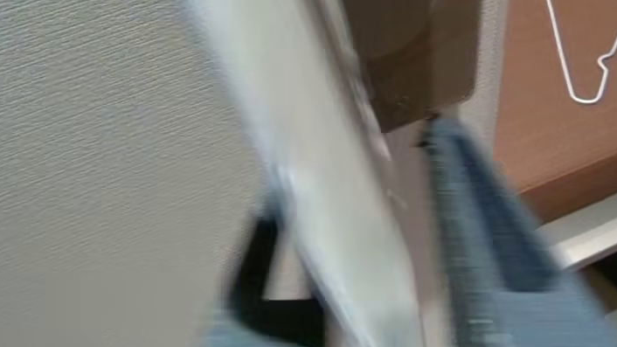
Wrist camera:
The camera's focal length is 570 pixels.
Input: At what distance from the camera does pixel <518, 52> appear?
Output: around 72.9 centimetres
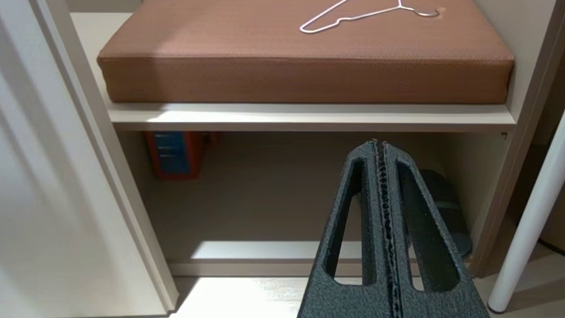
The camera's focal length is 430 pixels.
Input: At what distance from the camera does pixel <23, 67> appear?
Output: around 58.2 centimetres
